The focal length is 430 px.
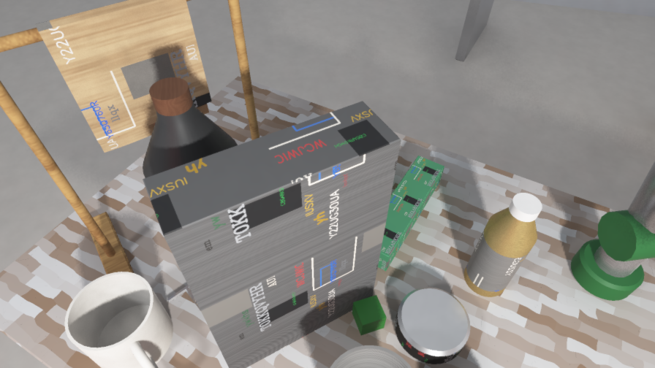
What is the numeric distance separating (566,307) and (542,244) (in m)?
0.095

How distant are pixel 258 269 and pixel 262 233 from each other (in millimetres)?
48

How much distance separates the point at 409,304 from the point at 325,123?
0.888 feet

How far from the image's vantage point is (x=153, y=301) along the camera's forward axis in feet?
1.523

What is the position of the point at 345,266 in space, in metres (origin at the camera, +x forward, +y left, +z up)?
(0.447, -0.019, -0.087)

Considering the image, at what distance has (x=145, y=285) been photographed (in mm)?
486

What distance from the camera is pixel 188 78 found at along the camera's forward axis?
1.548 feet

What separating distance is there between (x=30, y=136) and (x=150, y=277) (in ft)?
0.784

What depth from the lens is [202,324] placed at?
1.736ft

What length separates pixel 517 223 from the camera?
460 mm

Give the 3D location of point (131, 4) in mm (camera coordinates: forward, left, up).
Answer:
(395, 182, 167)

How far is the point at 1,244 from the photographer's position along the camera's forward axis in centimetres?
142.2

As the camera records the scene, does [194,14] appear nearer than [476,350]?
No

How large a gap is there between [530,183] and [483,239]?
0.243m

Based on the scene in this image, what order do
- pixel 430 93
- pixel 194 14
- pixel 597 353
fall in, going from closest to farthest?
pixel 597 353
pixel 430 93
pixel 194 14

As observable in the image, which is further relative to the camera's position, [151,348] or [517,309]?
[517,309]

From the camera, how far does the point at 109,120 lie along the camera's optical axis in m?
0.447

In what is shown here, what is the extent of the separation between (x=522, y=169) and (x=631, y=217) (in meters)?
1.263

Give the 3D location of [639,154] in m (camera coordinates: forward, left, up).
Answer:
(1.729, -1.268, 0.120)

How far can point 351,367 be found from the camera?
420 millimetres

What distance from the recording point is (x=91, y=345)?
0.491 metres

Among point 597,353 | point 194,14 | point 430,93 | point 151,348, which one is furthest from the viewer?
point 194,14
